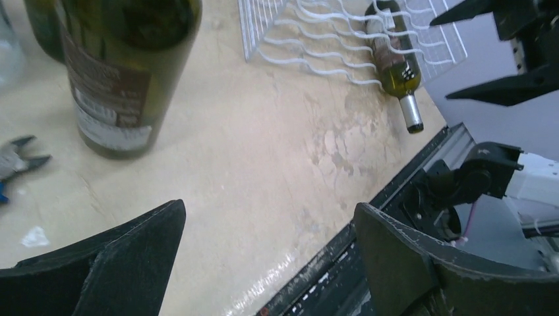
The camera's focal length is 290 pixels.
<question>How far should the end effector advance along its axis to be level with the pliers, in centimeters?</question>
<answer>7.3 cm.</answer>
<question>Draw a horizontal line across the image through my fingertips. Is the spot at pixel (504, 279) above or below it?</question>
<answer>Below.</answer>
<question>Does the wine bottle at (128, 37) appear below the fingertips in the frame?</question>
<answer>No.</answer>
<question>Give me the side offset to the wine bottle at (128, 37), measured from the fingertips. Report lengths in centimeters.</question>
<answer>Left by 7.4 cm.</answer>
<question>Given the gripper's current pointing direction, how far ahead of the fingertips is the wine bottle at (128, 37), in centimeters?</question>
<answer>6.5 cm.</answer>
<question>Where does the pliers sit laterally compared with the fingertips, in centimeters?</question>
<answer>Left by 21.6 cm.</answer>
